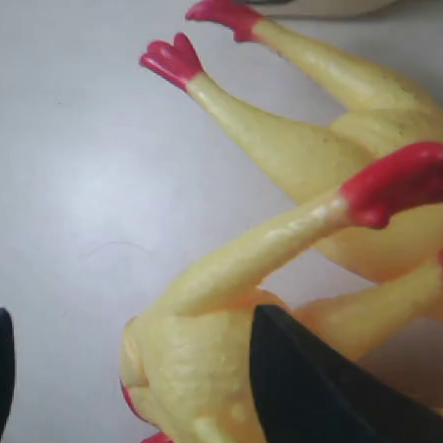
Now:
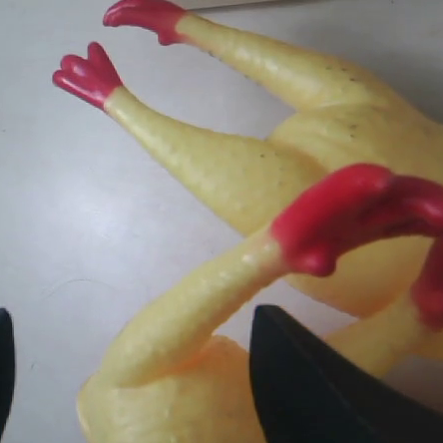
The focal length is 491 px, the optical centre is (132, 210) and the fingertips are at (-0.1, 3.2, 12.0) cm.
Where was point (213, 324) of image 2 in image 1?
[271, 268]
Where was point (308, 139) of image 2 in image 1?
[363, 132]
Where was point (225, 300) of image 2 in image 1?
[289, 247]
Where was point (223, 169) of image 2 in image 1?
[290, 148]
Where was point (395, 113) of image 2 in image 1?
[436, 120]
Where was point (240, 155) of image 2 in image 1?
[306, 138]
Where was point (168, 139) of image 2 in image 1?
[243, 119]
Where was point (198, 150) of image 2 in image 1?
[269, 131]
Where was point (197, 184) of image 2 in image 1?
[264, 158]
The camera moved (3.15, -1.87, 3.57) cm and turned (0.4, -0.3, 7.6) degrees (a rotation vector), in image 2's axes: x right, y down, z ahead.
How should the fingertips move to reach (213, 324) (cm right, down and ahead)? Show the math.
Match in image 1: (271, 268)
Lens distortion: small
Without the rotation = (271, 268) rotated by (-0.4, 0.3, -7.6) degrees = (281, 252)
Parallax in y = 252 − 324 = -72 px
Pixels from centre = 252 − 210 = 42 px
Depth = (focal length × move down − pixels from centre × move ahead) / parallax = (491 × (-1.87) − 42 × 3.57) / (-72) = (-918.17 − 149.94) / (-72) = -1068.11 / (-72) = 14.8 cm
Right of the camera = (x − centre x) × depth / focal length = (213 − 132) × 14.8 / 491 = 2.4 cm
Down from the camera = (y − centre y) × depth / focal length = (324 − 210) × 14.8 / 491 = 3.4 cm
From the fingertips = (right, down, depth) − fingertips = (2.4, 3.4, 14.8) − (-0.1, 3.2, 12.0) = (2.5, 0.2, 2.8) cm
Between the fingers? no
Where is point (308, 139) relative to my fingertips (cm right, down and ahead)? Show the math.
Match in image 1: (363, 132)
Lens distortion: small
Without the rotation = (363, 132) rotated by (-0.4, 0.3, -7.6) degrees = (354, 105)
Parallax in x = 354 − 308 = 46 px
Pixels from centre = 354 − 132 = 222 px
Depth = (focal length × move right − pixels from centre × move ahead) / parallax = (491 × 3.15 − 222 × 3.57) / 46 = (1546.65 − 792.54) / 46 = 754.11 / 46 = 16.4 cm
Right of the camera = (x − centre x) × depth / focal length = (308 − 132) × 16.4 / 491 = 5.9 cm
Down from the camera = (y − centre y) × depth / focal length = (139 − 210) × 16.4 / 491 = -2.4 cm
From the fingertips = (right, down, depth) − fingertips = (5.9, -2.4, 16.4) − (-0.1, 3.2, 12.0) = (6.0, -5.6, 4.4) cm
Between the fingers? no
